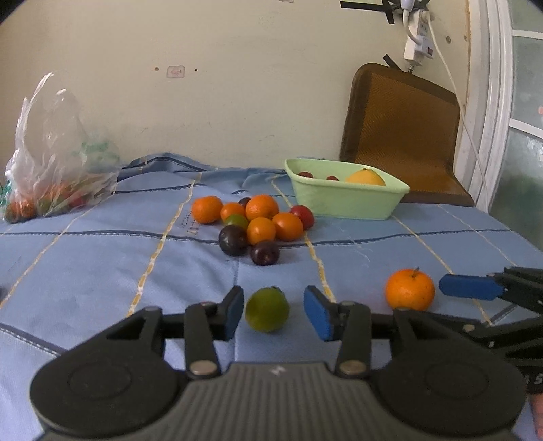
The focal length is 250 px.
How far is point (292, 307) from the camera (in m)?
0.18
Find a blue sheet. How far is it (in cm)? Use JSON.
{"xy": [72, 271], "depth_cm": 18.4}
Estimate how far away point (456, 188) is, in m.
0.54
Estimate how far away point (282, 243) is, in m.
0.27
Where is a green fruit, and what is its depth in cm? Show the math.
Pixel: (268, 308)
Edge pixels: (246, 320), (287, 300)
Size in the image = sqrt((287 - 246)^2 + (320 - 300)^2) = 46 px
Physical size: about 2.7 cm
Depth = focal length * physical size / size in the image = 250 * 2.7 / 46 = 14.7 cm
